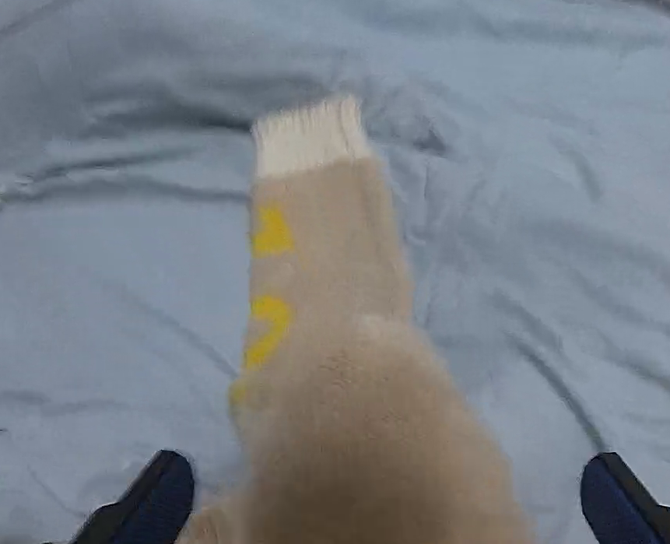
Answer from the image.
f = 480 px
bedspread in view ... yes
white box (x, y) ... not visible
